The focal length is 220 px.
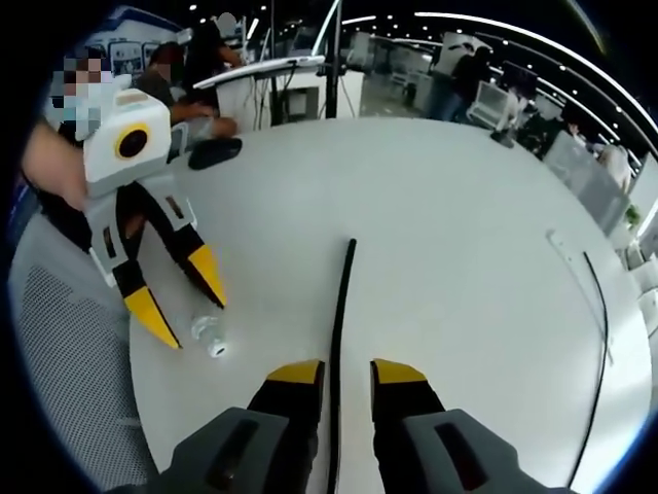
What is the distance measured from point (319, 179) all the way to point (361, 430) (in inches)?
10.68

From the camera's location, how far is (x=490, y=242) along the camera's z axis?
0.222m

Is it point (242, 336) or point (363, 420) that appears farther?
point (242, 336)

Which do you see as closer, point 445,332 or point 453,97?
point 445,332

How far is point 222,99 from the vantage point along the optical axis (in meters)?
1.103

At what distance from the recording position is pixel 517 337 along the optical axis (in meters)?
0.148

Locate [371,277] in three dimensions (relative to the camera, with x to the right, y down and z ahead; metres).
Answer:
(0.028, 0.019, 0.186)

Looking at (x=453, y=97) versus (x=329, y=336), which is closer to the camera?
(x=329, y=336)

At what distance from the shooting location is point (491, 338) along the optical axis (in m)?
0.150

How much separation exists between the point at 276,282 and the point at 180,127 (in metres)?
1.236

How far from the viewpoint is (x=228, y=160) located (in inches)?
11.94

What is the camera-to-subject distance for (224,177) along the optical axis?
272 mm

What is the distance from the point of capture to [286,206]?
0.235 m

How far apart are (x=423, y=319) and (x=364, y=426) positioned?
0.314 feet

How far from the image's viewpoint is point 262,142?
343 mm

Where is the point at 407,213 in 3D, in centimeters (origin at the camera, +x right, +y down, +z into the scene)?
(8.0, -4.8, 24.0)

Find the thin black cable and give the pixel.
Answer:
[344, 280]

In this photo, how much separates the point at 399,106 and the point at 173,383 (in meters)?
4.052
